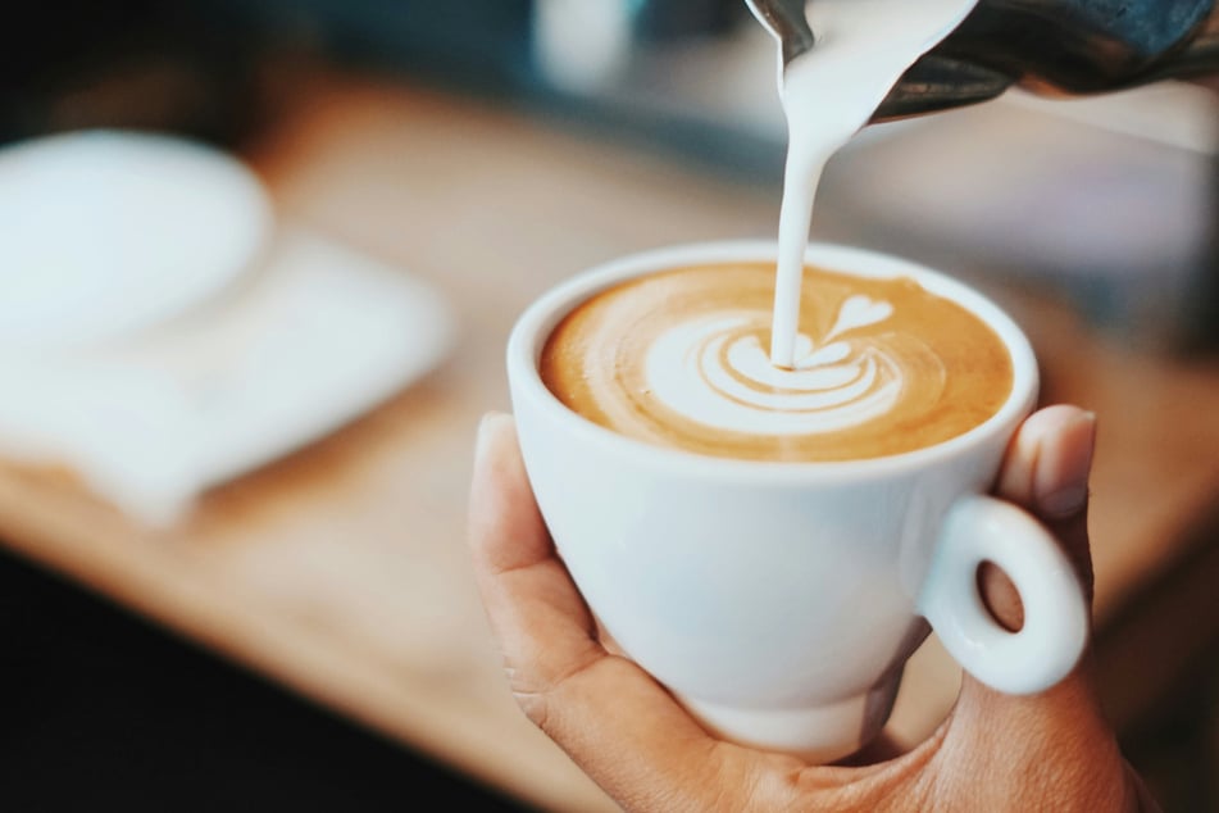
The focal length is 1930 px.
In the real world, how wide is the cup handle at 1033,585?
Approximately 3.4 cm.

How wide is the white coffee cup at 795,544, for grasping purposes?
Approximately 10.2 cm.

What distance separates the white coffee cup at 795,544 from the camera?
Approximately 32.3 cm.

